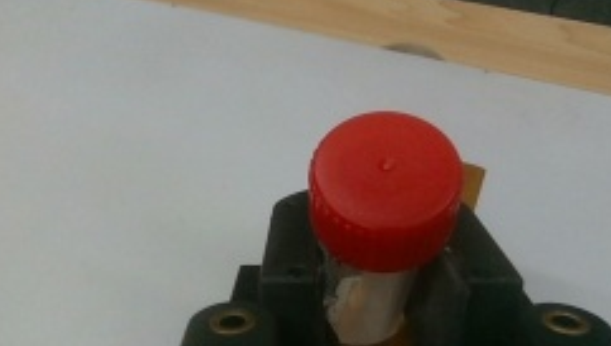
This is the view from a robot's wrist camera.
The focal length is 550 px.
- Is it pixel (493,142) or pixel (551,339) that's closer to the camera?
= pixel (551,339)
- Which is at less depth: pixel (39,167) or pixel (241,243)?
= pixel (241,243)
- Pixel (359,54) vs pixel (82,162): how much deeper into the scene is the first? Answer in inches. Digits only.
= 1.8
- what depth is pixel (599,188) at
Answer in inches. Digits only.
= 9.3
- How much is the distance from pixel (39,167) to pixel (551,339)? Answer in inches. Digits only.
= 10.2
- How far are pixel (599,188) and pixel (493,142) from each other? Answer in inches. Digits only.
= 2.0
